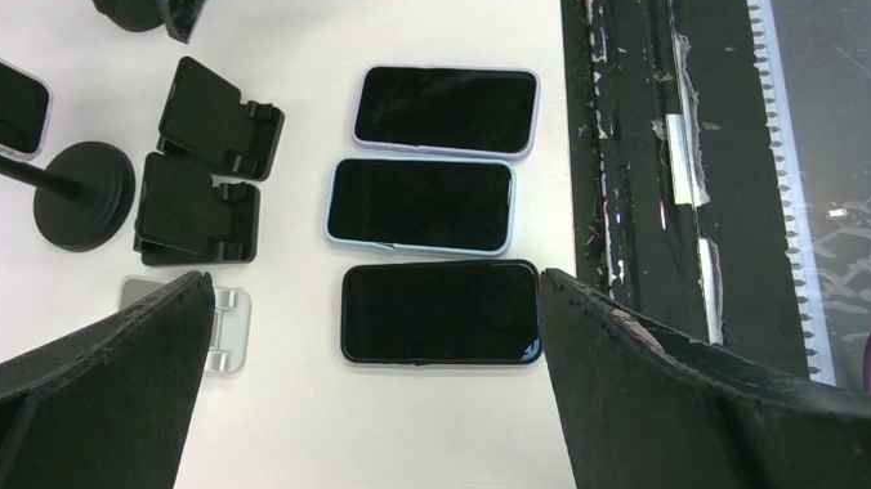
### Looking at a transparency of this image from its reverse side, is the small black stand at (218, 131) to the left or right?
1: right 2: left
1

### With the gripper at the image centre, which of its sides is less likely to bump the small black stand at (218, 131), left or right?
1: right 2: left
1

